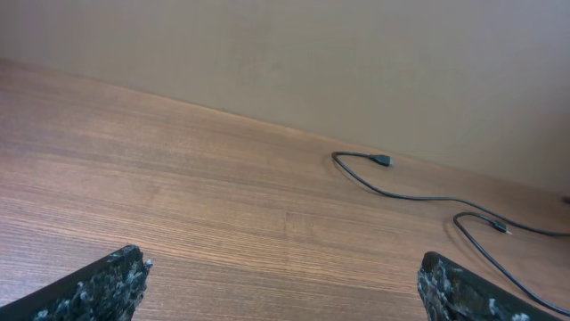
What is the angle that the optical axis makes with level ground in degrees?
29°
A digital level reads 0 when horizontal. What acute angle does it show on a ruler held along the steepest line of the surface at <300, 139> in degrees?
0°
